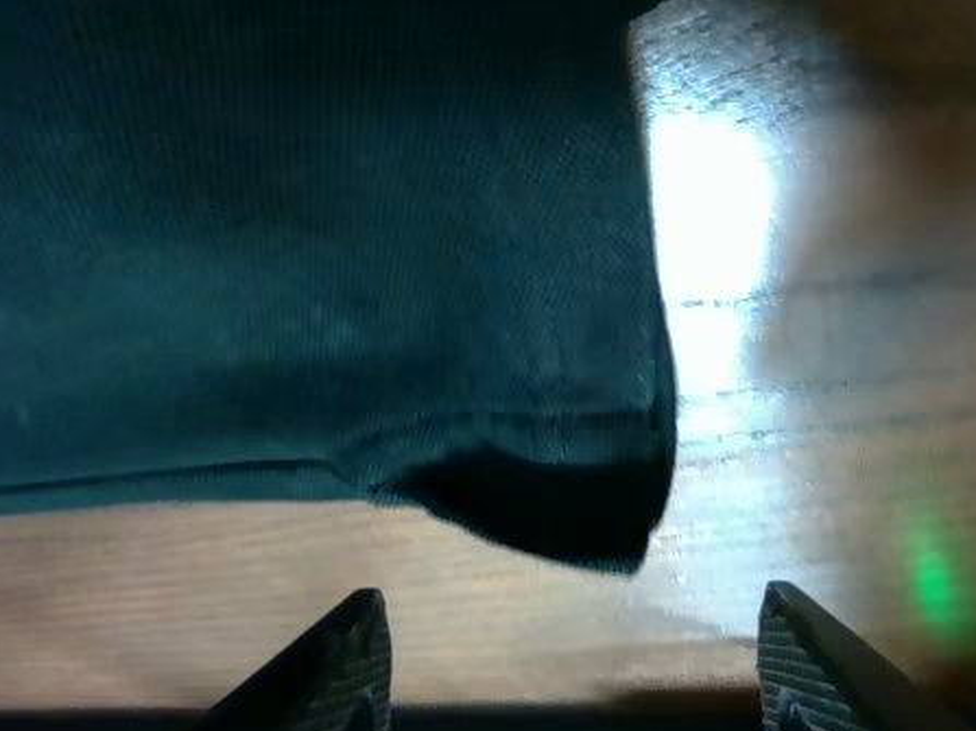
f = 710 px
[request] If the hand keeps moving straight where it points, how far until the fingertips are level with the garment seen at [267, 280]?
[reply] Roughly 23 mm
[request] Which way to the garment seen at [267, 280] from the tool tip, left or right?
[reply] Left
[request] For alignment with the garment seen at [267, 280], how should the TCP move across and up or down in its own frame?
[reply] Left: 42 mm, up: 43 mm
